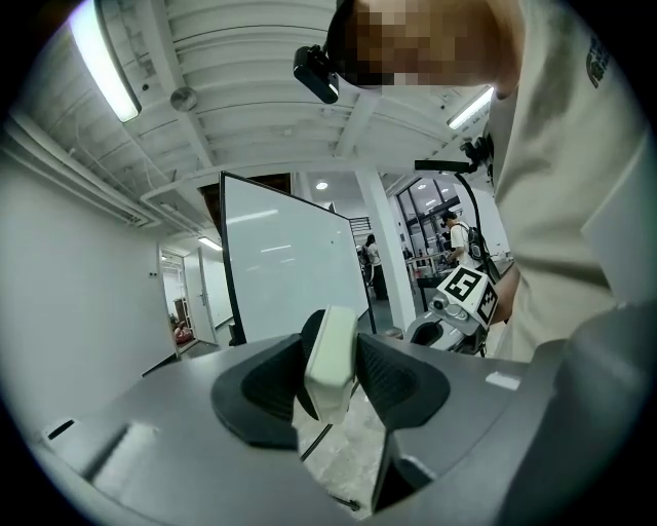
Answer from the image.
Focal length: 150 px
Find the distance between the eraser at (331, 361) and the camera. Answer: 0.076 meters.
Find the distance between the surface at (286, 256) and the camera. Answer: 0.754 meters.
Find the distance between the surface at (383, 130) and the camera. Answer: 1.818 meters.
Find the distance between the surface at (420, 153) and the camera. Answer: 2.482 meters.
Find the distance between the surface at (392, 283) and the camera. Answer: 1.907 meters.
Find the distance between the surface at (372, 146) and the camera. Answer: 2.120 meters.
